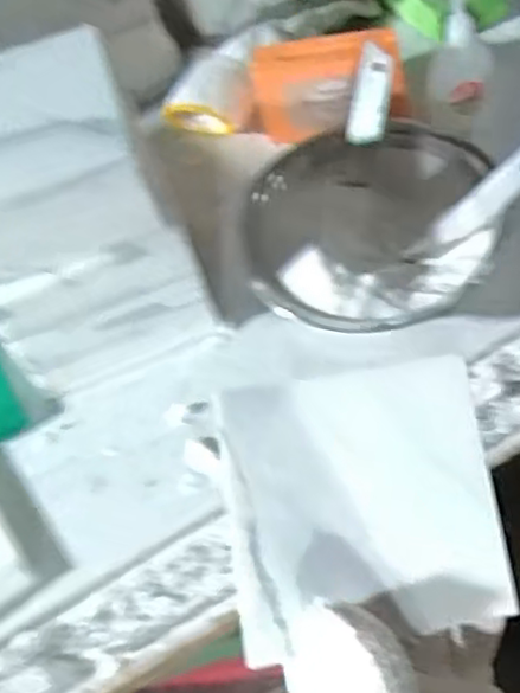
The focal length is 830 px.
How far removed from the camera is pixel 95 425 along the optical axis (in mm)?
462

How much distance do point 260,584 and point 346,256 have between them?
0.19 m

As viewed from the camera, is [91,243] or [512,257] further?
[512,257]

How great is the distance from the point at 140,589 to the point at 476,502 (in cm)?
18.2

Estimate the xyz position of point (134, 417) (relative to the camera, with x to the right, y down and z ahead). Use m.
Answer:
(-0.065, 0.037, 0.458)

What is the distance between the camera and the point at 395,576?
311 millimetres

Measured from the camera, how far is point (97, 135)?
1.171 feet

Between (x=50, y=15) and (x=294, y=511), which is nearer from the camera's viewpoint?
(x=294, y=511)

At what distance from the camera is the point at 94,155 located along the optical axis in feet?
1.15

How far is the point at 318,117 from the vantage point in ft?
1.72

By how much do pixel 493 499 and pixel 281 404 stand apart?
0.09m

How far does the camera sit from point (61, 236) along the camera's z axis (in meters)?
0.39

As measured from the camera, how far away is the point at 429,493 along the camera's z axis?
0.31 metres

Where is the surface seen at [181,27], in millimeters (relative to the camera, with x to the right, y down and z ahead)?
(-54, -223, 575)

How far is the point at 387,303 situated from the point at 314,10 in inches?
10.10

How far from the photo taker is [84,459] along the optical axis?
0.45 meters

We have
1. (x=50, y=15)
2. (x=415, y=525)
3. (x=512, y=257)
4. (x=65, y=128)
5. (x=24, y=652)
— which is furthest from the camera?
(x=50, y=15)

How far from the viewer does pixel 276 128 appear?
0.53 m

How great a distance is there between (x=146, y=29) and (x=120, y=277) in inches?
8.54

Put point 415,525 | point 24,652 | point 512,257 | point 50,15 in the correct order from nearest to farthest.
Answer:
point 415,525 → point 24,652 → point 512,257 → point 50,15

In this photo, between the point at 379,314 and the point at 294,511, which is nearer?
the point at 294,511

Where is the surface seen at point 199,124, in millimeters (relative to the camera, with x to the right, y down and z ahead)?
(-40, -149, 558)

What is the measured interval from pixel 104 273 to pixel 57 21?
20.4 cm
